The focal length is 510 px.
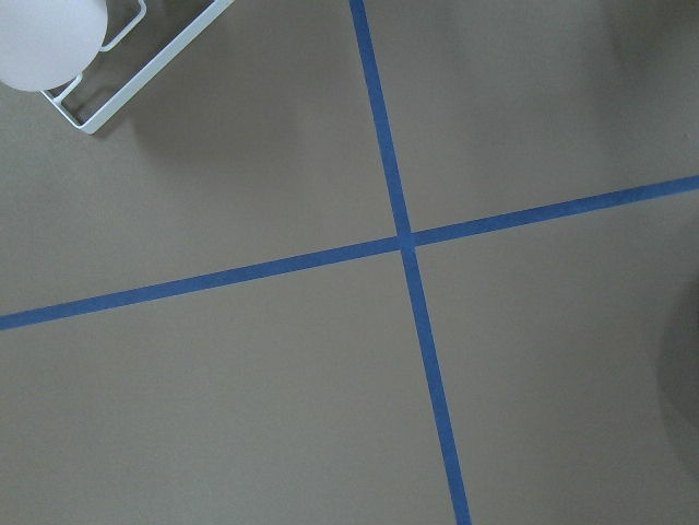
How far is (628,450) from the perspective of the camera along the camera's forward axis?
347 millimetres

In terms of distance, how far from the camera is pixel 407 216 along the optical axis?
1.168 feet

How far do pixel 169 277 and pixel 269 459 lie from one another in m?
0.145

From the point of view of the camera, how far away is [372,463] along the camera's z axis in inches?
13.82

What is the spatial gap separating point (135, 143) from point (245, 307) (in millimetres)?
141

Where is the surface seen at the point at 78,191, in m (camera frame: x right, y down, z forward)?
(-0.194, -0.052, 0.362)

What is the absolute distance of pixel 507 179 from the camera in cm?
35.5

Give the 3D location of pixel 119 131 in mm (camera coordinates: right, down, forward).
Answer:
(-165, -95, 363)

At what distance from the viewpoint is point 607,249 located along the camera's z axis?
351 mm

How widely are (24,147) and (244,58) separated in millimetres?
170

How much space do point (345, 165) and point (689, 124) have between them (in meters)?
0.242

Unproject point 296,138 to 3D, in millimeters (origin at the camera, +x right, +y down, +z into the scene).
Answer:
(-38, -90, 359)

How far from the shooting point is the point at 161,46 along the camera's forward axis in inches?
14.31

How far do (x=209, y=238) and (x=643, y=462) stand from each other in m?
0.338

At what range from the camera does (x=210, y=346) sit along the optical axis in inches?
14.04

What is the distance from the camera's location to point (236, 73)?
1.188ft

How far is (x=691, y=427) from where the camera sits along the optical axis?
1.136 ft

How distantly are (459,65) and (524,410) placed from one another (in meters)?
0.245
